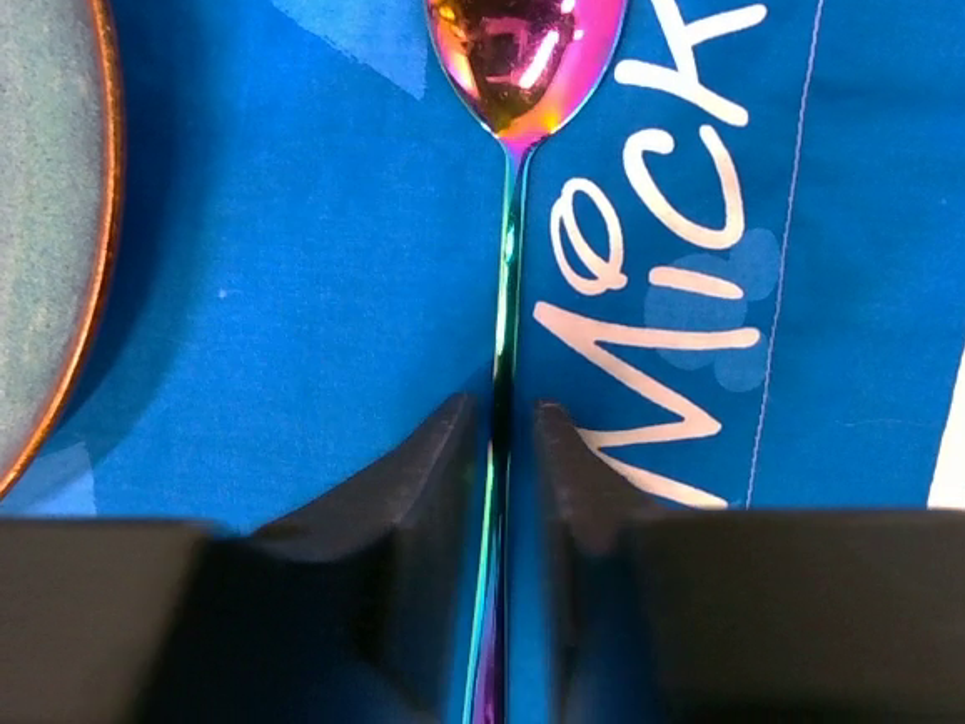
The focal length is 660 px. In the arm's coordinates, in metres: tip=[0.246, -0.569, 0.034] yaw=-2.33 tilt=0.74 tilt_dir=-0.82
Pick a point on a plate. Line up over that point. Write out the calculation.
Plate: at (60, 119)
Spot straight below the gripper: (503, 408)
Offset right in the picture ≈ -0.082 m
Offset up in the picture ≈ 0.060 m
Picture right, in the arm's axes = (cos(yaw), sin(yaw)) = (cos(-2.33), sin(-2.33)) = (-0.688, -0.725)
Picture up, in the arm's axes = (-sin(yaw), cos(yaw)) = (0.725, -0.688)
Move = offset right · picture right + offset up · picture up = -0.082 · (-0.688, -0.725) + 0.060 · (0.725, -0.688) = (0.100, 0.018) m
Target = tip + move = (0.246, -0.569) + (0.100, 0.018) = (0.346, -0.551) m
Length of the move = √(0.100² + 0.018²) = 0.102 m
Lined up before moving (within 0.02 m)? 0.102 ≥ 0.02, so no
